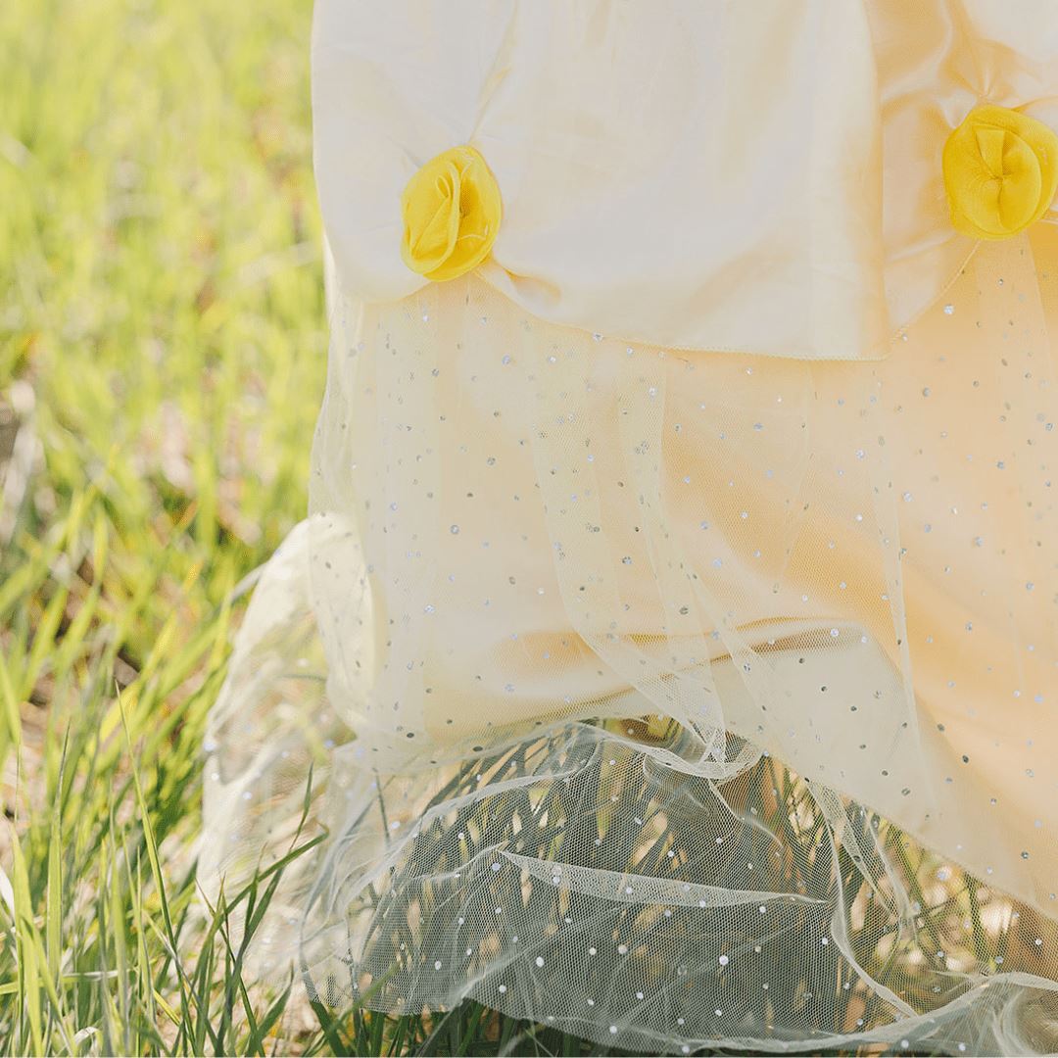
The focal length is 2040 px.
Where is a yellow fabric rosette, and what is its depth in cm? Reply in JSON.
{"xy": [450, 215], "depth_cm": 77.8}
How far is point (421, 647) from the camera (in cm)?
82.9
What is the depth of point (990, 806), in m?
0.78
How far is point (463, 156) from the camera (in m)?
0.79
